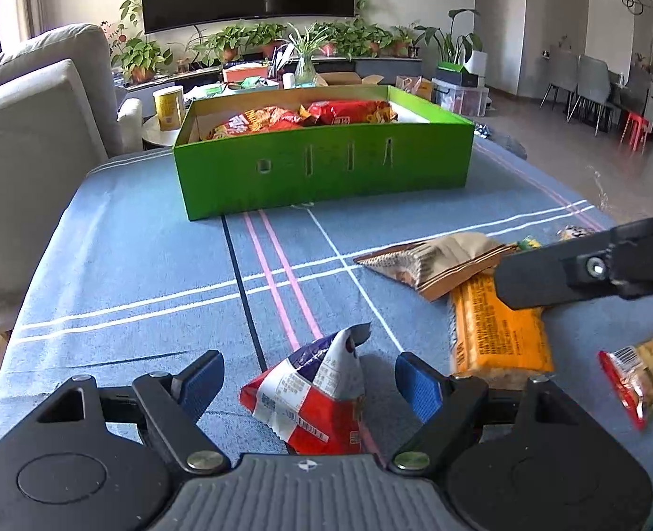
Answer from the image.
> I want to know how far the surface at (477, 132) is from the surface at (371, 1). Round it.
Roughly 216 centimeters
> Which has more distance from the camera: the surface at (371, 1) or the surface at (202, 442)?
The surface at (371, 1)
> How far back from the lens is the surface at (307, 386)? Round it.
Roughly 12 centimeters
> Quick one: depth of the surface at (27, 255)? Round it.
Roughly 53 centimeters
> I'd like the distance from the camera to the surface at (401, 468). Round it.
Roughly 6 centimeters
> If you stretched a string from the surface at (27, 255) straight to the surface at (202, 442), how long would it be? Round it.
Roughly 75 centimeters
> Work out how far the surface at (401, 468) is from the surface at (307, 386). Round it.
Roughly 7 centimeters
